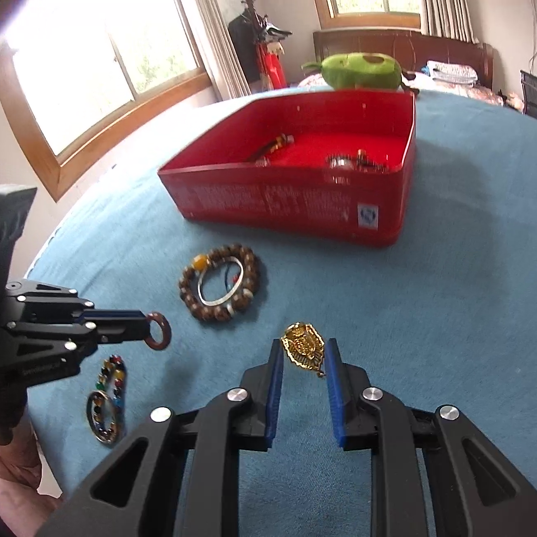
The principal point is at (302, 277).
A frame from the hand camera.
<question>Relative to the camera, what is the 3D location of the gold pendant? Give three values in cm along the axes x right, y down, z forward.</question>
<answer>(0.0, 3.1, 12.7)</answer>
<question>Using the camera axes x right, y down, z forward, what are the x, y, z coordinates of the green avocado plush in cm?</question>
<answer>(11.0, -45.0, 39.2)</answer>
